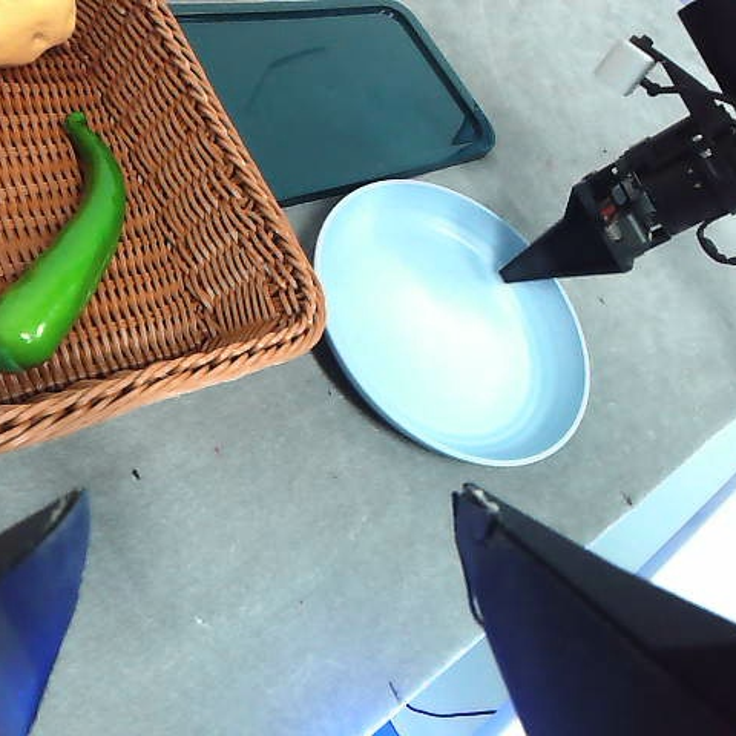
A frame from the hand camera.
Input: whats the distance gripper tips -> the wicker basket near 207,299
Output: 24.4 cm
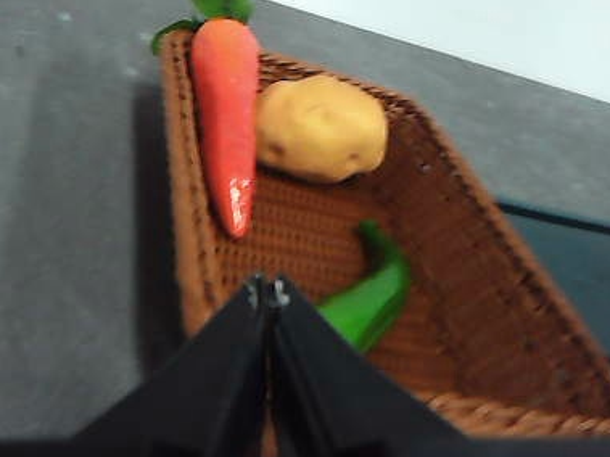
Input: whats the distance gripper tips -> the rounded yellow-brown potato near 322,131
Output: 29.4 cm
